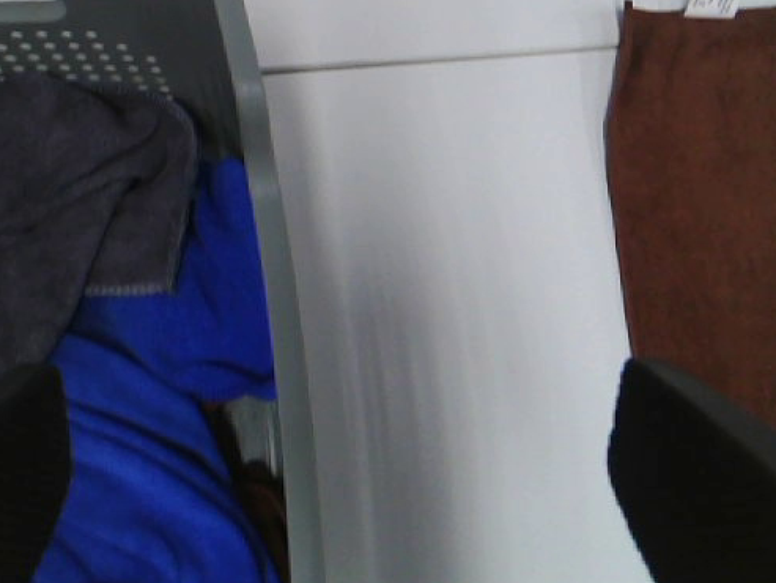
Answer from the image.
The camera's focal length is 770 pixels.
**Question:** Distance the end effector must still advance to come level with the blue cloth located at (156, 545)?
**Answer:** ~16.4 cm

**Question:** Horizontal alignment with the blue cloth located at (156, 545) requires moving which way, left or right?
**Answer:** Left

